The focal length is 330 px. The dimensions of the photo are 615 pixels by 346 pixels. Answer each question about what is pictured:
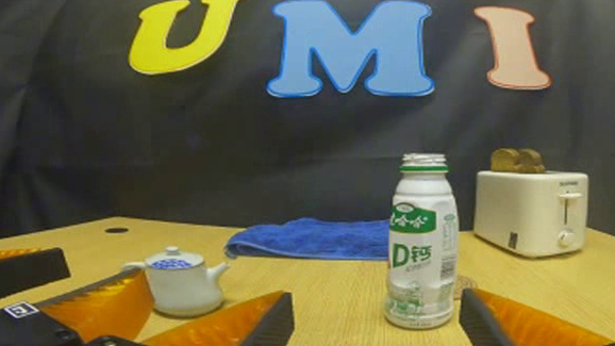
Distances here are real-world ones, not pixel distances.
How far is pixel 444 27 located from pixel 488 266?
0.574 m

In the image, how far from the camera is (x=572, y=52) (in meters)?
0.542

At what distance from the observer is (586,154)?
55.4 cm

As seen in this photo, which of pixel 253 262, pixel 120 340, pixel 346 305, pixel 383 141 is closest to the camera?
pixel 120 340

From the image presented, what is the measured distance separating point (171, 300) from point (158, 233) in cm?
39.5

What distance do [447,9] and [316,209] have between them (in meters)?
0.603

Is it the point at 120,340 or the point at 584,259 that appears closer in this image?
the point at 120,340

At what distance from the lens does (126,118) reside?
74.1 cm

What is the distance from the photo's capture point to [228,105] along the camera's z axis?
686 millimetres

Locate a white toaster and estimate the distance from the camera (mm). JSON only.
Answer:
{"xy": [531, 212], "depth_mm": 393}

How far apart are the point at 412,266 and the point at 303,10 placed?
656mm

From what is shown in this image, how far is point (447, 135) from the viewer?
0.619 m

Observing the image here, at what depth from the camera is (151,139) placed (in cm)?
72.9

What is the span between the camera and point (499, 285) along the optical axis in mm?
317

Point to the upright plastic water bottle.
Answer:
[421,242]

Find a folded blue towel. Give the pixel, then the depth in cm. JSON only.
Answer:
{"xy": [308, 237], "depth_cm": 51.0}

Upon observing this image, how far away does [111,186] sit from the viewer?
757 mm

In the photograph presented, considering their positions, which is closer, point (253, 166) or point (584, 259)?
point (584, 259)

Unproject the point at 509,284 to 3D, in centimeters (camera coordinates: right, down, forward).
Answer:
(24.2, 15.5, 31.3)

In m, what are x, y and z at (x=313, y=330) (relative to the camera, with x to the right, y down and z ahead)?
(0.000, 0.164, 0.264)

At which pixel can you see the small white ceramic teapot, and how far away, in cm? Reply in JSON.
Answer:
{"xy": [181, 282], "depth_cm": 27.8}
